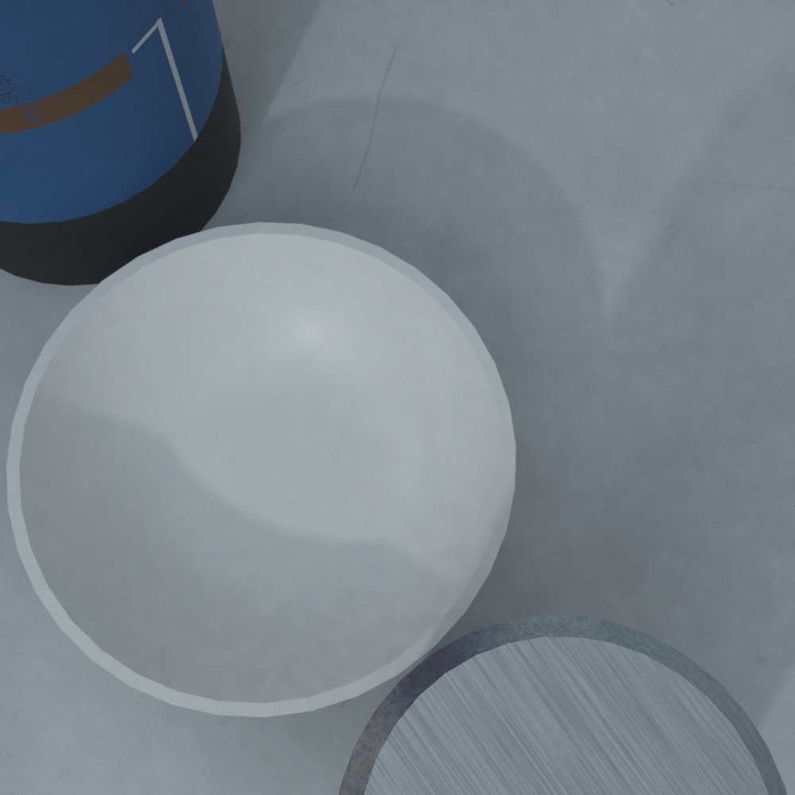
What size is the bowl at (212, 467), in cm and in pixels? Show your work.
True size ≈ 11.7 cm
Endpoints: (7, 462), (514, 476)
Apparent size = sqrt((514 - 7)^2 + (476 - 462)^2) = 507 px
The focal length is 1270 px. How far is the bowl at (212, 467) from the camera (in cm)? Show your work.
Depth = focal length * true size / apparent size = 1270 * 11.7 / 507 = 29.3 cm
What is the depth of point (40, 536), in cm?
29.5
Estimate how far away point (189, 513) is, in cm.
32.2
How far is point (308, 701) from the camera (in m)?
0.279
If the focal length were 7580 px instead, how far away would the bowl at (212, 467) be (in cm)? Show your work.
Depth = focal length * true size / apparent size = 7580 * 11.7 / 507 = 174.9 cm
